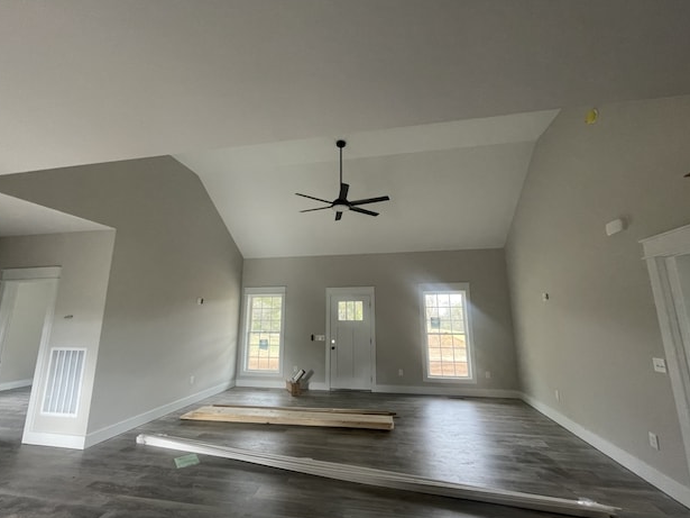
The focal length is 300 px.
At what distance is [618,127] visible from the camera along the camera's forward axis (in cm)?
288

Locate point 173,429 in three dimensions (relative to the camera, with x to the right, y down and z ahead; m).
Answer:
(-2.25, 2.24, 3.88)

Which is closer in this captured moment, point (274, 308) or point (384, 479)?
point (384, 479)

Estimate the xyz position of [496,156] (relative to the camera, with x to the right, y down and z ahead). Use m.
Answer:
(2.37, -1.60, 4.73)

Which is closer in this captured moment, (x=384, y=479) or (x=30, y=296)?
(x=384, y=479)

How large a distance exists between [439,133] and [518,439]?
413 cm

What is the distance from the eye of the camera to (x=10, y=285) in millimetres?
3989

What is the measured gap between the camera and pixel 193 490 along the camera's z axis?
2558 millimetres

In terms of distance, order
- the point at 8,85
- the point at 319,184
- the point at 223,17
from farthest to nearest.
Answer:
the point at 319,184
the point at 8,85
the point at 223,17

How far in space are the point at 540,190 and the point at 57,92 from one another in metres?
5.27

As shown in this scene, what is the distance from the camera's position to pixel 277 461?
2.98m

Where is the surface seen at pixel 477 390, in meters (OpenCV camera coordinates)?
(2.55, 2.54, 5.78)

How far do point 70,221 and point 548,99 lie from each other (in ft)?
15.4

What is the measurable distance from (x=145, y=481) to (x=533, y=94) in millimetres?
4117

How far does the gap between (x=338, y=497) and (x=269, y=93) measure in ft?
9.83

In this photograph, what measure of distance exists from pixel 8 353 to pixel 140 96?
306 inches

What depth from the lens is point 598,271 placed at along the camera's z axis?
10.9 ft

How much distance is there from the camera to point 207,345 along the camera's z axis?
5.62 metres

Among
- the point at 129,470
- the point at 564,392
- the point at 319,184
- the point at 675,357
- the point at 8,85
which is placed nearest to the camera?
the point at 8,85

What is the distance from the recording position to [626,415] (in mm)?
2955

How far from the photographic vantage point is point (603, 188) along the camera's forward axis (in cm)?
316

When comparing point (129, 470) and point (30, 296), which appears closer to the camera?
point (129, 470)

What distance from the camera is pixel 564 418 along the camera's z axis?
4038mm
